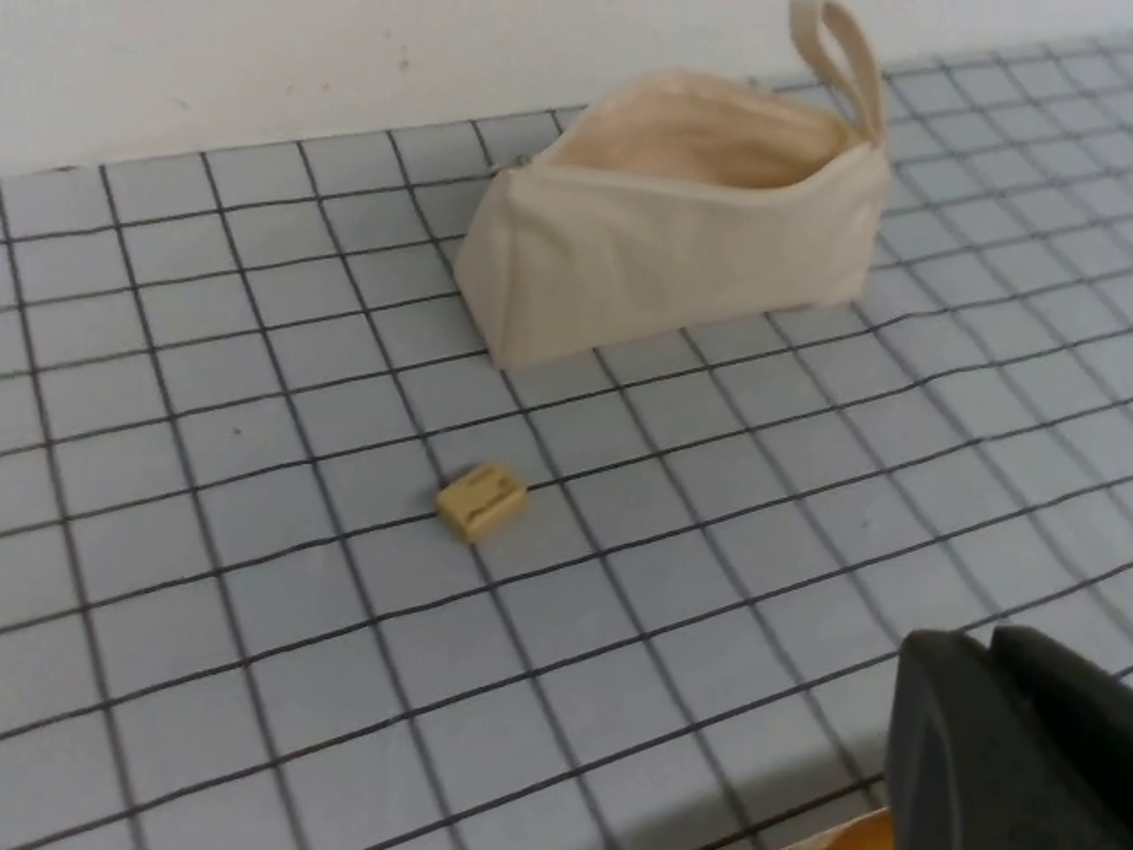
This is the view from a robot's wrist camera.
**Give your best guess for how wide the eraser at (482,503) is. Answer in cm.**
2.7 cm

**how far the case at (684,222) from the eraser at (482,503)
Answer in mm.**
149 mm

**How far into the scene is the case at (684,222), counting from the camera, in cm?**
46.4 cm

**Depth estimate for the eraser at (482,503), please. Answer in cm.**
45.0 cm

